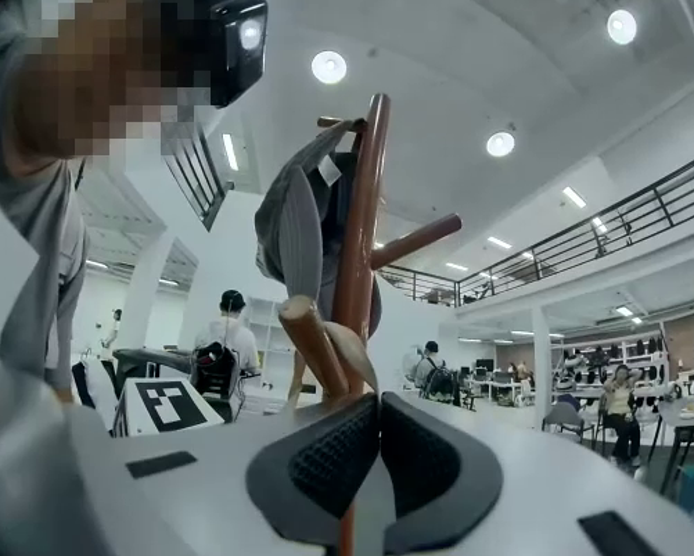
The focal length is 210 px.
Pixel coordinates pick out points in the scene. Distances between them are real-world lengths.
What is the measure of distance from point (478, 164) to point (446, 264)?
4.345 m

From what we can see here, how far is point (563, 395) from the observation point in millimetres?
1658

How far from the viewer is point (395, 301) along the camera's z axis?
3401mm

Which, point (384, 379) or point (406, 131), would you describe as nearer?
point (384, 379)

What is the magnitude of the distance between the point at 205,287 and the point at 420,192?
5.221 metres

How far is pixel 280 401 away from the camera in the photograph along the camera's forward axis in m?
2.111

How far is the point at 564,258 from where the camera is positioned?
2929 mm

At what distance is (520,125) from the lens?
278.8cm

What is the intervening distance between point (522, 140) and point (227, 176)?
289.17 inches

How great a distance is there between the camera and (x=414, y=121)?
3591 millimetres

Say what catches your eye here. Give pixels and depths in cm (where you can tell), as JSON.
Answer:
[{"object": "wooden peg", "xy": [304, 339]}, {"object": "thin strap", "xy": [345, 354]}, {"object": "grey garment", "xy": [304, 221], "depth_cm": 13.7}]

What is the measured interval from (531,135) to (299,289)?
17.693 feet

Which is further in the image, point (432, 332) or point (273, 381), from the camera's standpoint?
point (432, 332)

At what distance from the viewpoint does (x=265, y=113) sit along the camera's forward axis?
136.46 inches

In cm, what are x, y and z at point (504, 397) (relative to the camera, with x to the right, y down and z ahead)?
(482.5, 371.7, 475.2)

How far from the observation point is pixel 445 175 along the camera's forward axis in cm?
449.8

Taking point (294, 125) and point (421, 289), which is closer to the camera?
point (294, 125)

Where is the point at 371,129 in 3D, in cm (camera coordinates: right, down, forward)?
(2.6, -19.0, 23.9)
